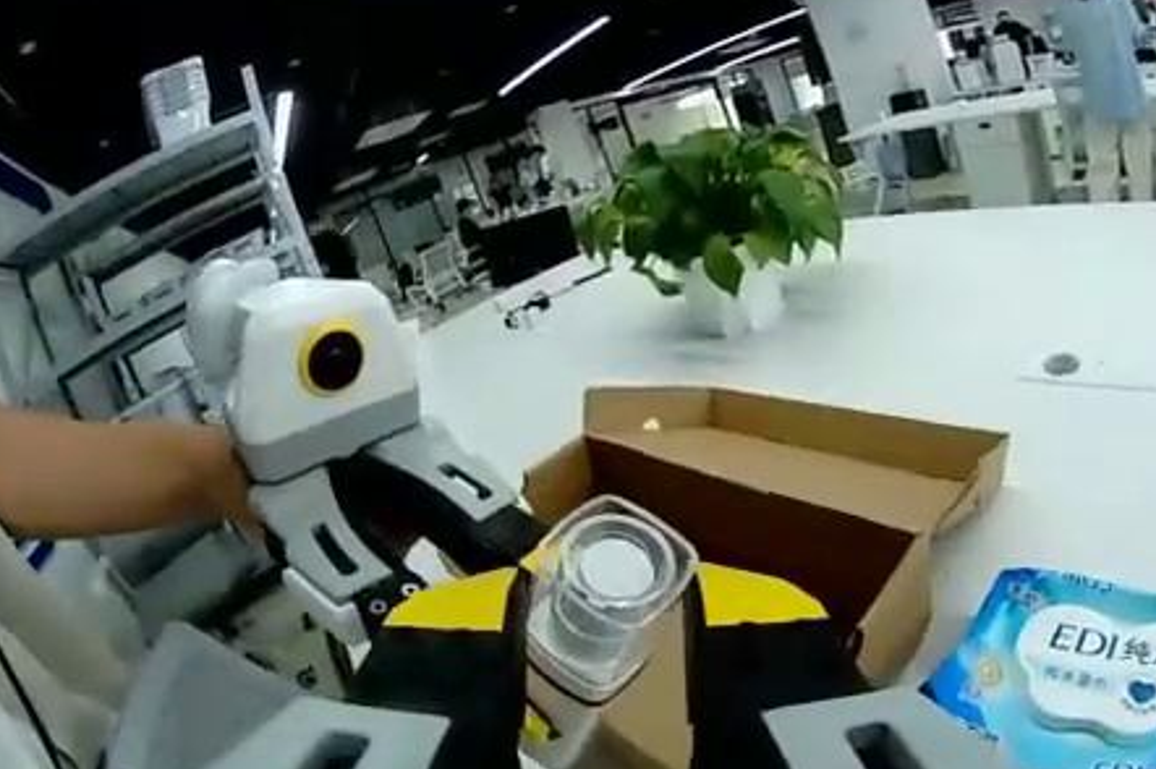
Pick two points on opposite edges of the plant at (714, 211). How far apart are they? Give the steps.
True span: about 34.2 cm
Opposite edges: (587, 211), (838, 211)
Span in pixels = 838 - 587 = 251 px
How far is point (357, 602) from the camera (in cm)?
13.9
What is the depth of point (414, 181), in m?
5.931
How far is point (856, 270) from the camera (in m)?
0.826
